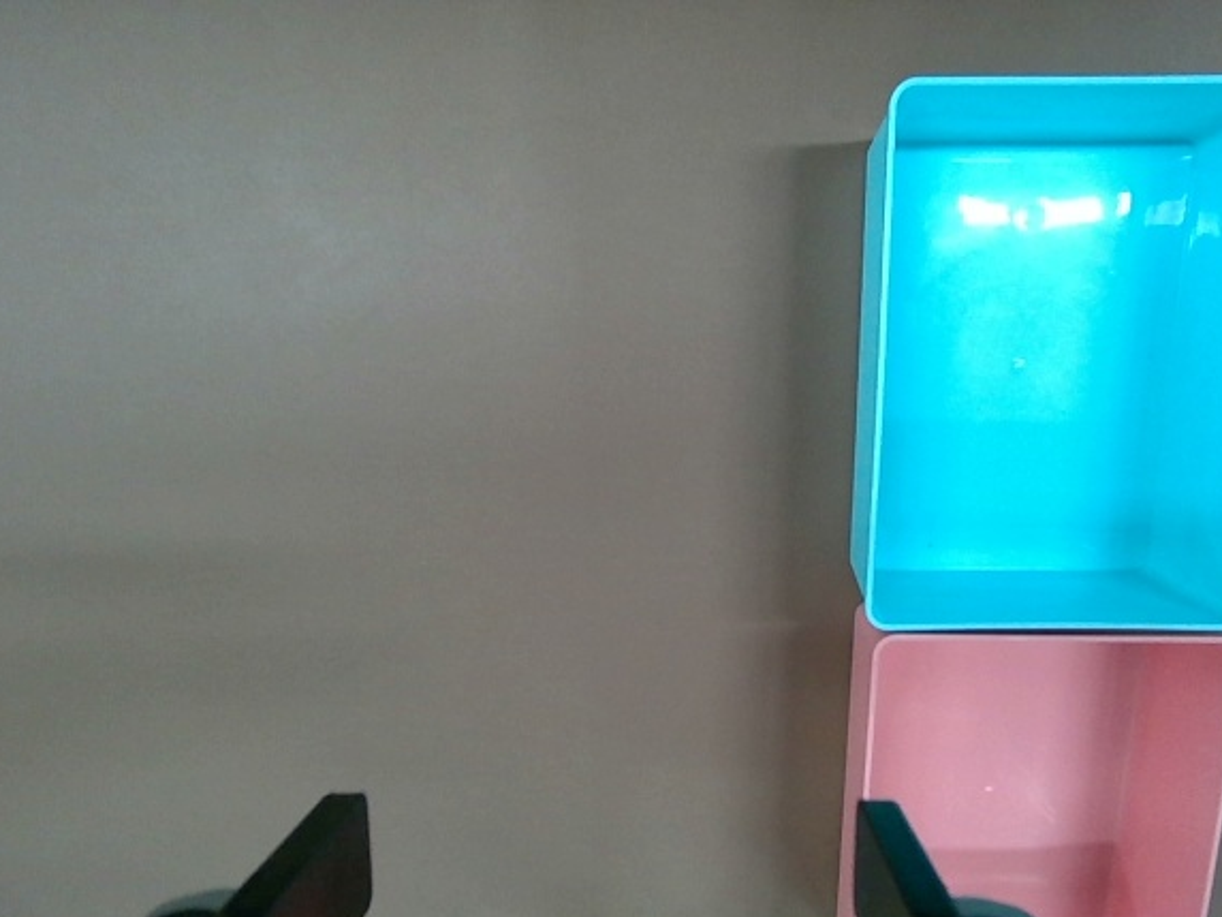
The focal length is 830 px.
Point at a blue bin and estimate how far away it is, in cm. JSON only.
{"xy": [1084, 244], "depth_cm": 56.0}
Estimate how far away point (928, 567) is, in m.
0.61
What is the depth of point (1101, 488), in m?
0.60
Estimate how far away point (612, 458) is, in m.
0.60
